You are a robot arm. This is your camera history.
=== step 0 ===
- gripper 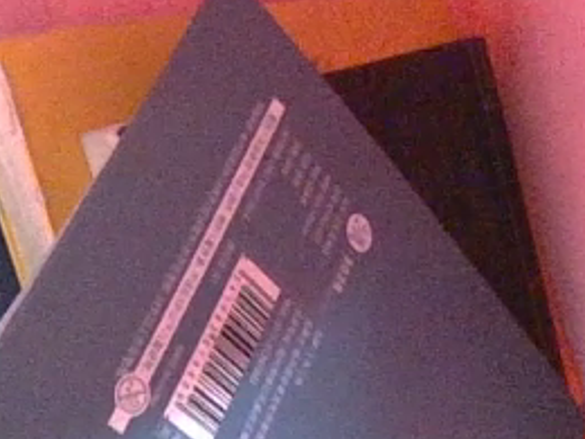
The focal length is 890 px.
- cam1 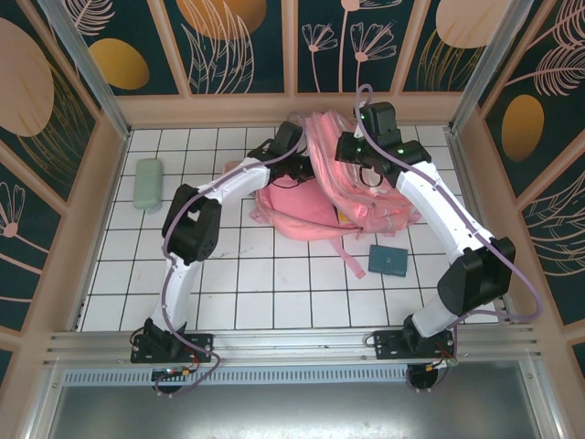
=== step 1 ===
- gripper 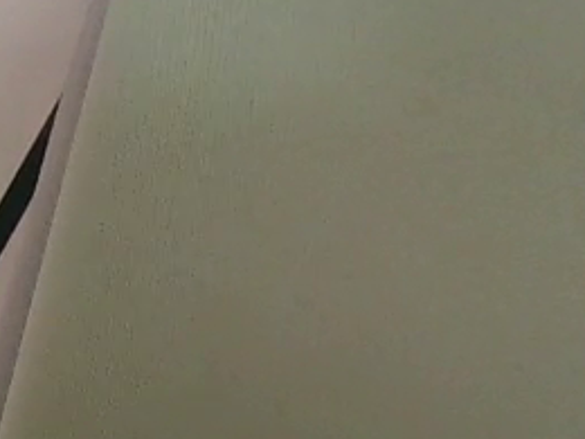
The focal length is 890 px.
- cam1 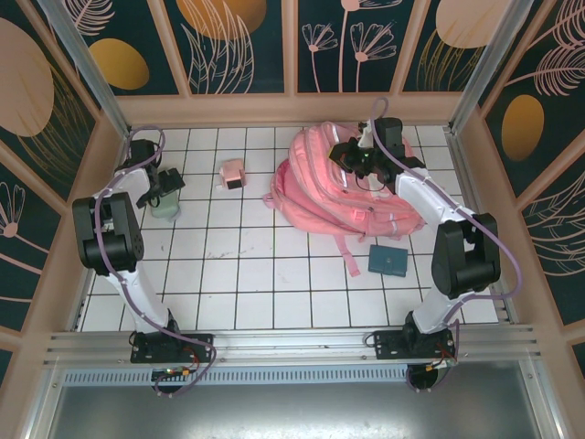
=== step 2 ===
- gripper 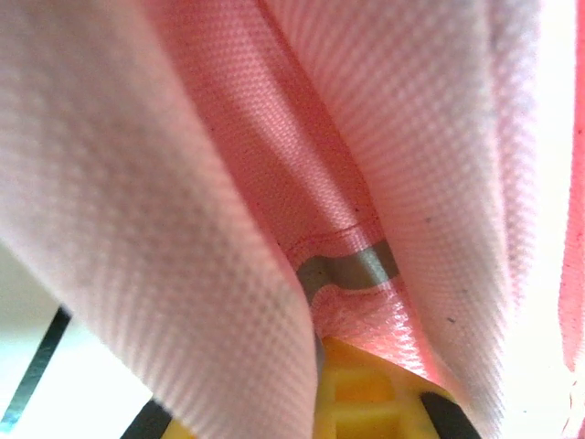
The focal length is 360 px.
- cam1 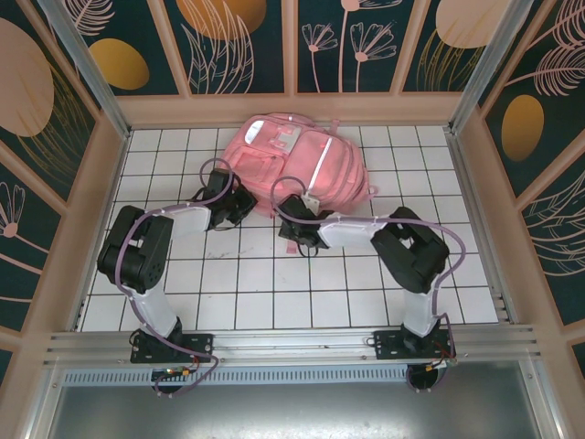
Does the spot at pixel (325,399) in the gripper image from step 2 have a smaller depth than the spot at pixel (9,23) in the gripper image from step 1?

Yes

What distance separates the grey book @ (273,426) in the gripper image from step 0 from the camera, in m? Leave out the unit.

0.148

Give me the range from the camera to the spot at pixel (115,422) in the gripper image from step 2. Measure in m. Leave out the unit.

0.101

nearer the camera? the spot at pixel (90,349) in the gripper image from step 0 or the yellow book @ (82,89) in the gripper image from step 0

spot at pixel (90,349) in the gripper image from step 0

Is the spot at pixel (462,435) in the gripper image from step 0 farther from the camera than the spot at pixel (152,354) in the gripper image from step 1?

Yes

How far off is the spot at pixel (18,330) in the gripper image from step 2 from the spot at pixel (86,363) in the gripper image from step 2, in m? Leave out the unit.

0.019

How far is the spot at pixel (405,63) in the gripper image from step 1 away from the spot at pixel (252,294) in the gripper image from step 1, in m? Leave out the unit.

0.024

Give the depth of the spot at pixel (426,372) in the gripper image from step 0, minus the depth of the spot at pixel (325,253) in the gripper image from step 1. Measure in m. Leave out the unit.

0.104

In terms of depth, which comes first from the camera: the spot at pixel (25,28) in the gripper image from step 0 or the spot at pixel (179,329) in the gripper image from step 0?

spot at pixel (179,329) in the gripper image from step 0

